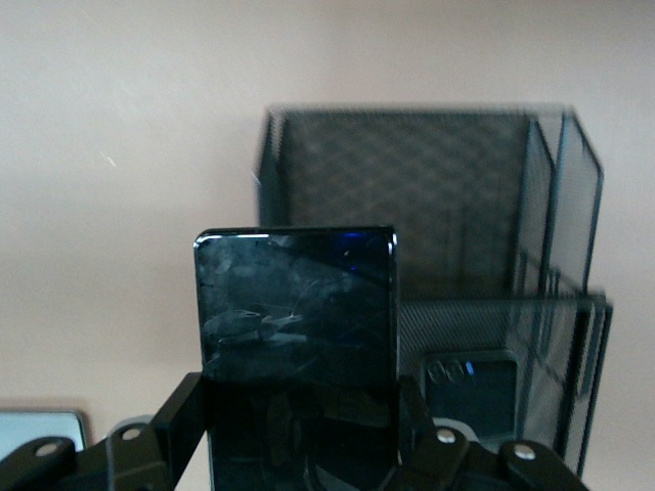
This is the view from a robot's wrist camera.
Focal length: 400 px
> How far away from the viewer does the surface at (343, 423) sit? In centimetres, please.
Roughly 14.6 cm.
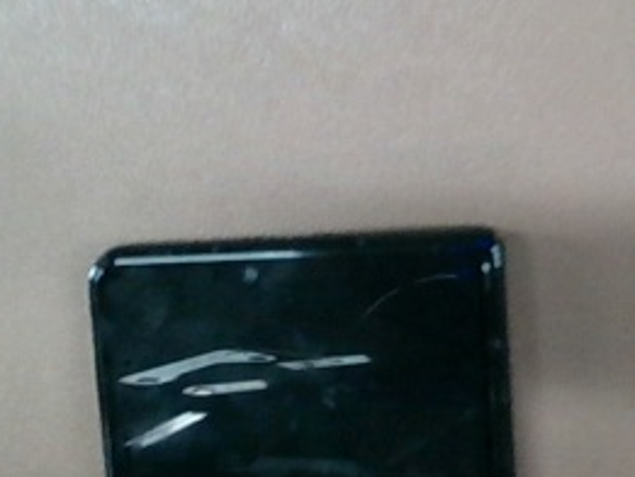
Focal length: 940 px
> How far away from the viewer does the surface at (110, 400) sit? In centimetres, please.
Roughly 17.1 cm.
